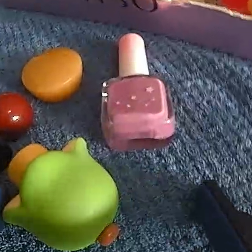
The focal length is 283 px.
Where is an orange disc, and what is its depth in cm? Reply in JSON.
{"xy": [52, 74], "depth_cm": 16.2}
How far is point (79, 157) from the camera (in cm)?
10.9
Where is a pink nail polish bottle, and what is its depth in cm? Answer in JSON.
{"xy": [137, 103], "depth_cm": 13.4}
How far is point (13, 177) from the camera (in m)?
0.11
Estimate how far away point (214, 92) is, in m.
0.15
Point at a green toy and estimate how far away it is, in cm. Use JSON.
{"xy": [63, 199], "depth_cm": 9.4}
